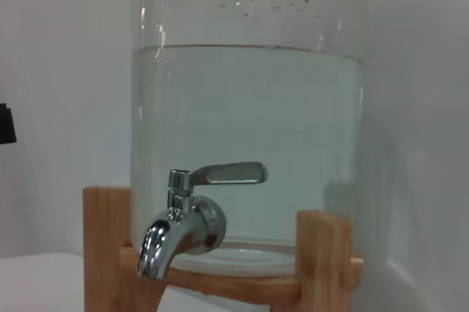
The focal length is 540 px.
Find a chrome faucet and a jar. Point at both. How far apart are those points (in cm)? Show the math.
Chrome faucet: at (192, 226), depth ≈ 28.9 cm
Jar: at (247, 64), depth ≈ 30.1 cm
Difference in the image plane ≈ 9.4 cm
Depth difference = 30.1 - 28.9 = 1.2 cm
Straight-line distance = √(difference in the image plane² + depth difference²) = √(9.4² + 1.2²) = 9.5 cm
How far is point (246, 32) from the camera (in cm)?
30.1
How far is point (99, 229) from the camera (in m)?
0.375
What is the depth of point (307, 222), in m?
0.301
